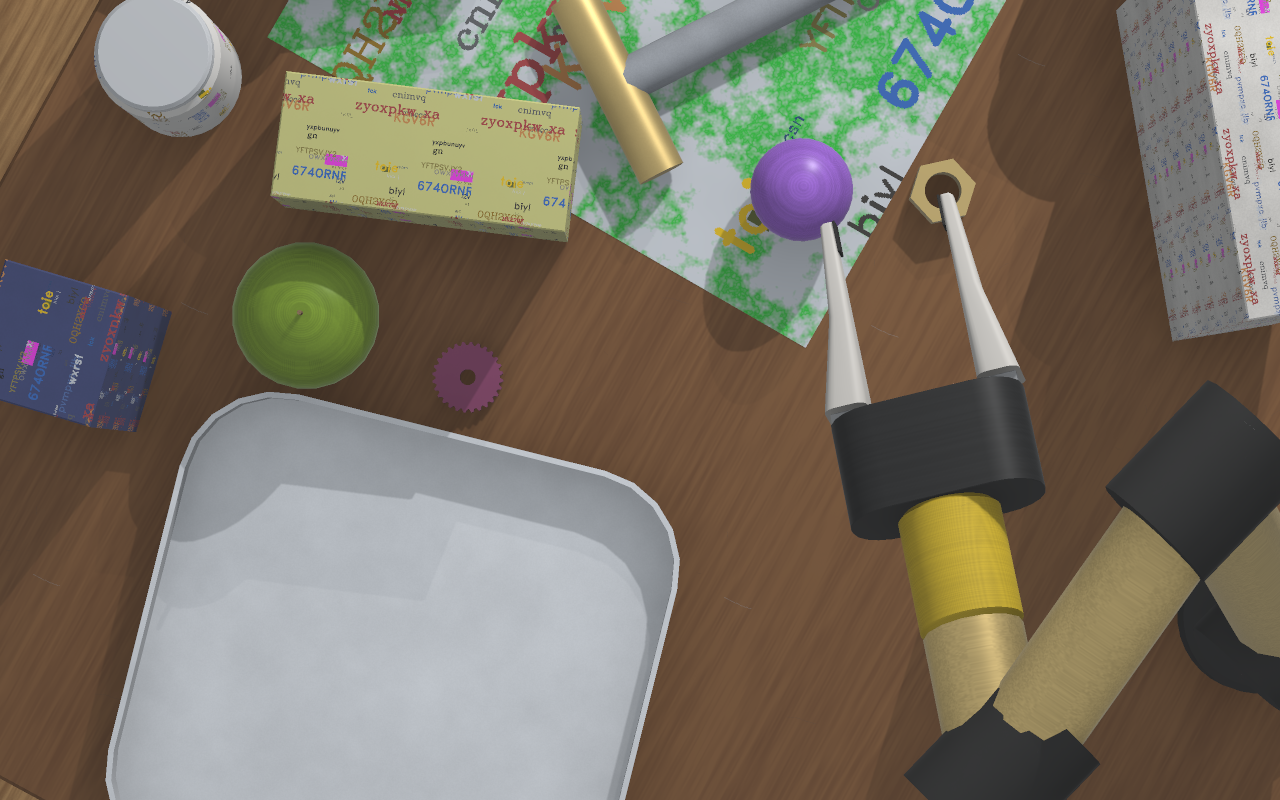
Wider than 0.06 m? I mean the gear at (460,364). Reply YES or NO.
NO.
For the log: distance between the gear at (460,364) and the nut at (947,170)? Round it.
0.3 m.
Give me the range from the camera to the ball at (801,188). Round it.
2.4 m.
